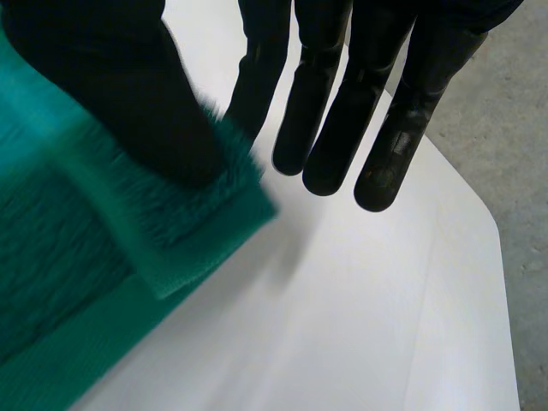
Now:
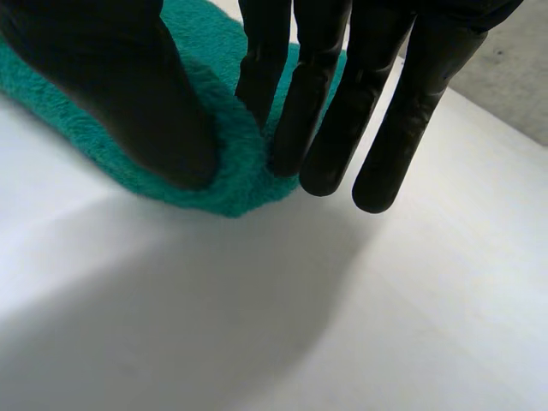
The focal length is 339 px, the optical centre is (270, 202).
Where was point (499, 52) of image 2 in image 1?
out of view
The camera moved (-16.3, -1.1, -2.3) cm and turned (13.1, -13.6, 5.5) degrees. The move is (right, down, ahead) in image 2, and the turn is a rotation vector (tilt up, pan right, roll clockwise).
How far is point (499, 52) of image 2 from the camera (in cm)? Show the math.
Same point in image 1: out of view, so can't triangulate
Depth by eye ≈ 52.5 cm
